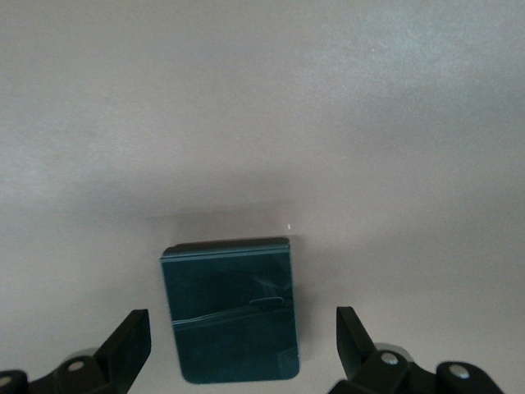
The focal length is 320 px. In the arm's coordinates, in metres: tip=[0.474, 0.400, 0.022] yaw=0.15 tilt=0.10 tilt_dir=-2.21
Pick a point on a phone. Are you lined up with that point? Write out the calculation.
Phone: pixel (233, 309)
Spot straight below the gripper: (246, 302)
Gap right in the image ~ -0.008 m
Gap up in the image ~ -0.005 m
Image right, in the arm's axes = (cos(yaw), sin(yaw)) = (cos(0.15), sin(0.15)) = (0.989, 0.149)
Image up, in the arm's axes = (-sin(yaw), cos(yaw)) = (-0.149, 0.989)
Move = gap right * image right + gap up * image up = -0.008 * (0.989, 0.149) + (-0.005) * (-0.149, 0.989) = (-0.007, -0.006) m
Goal = tip + move = (0.474, 0.400) + (-0.007, -0.006) = (0.467, 0.394) m
Length of the move = sqrt((-0.007)**2 + (-0.006)**2) = 0.009 m
Lined up (within 0.02 m)? 0.009 < 0.02, so yes
